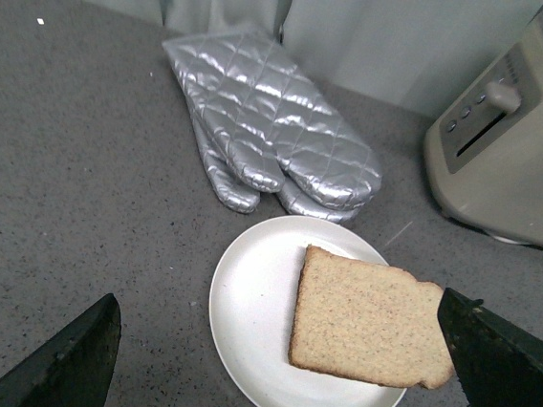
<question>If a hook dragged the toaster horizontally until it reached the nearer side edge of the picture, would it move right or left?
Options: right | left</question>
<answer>right</answer>
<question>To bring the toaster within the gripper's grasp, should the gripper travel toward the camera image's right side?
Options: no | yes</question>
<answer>yes</answer>
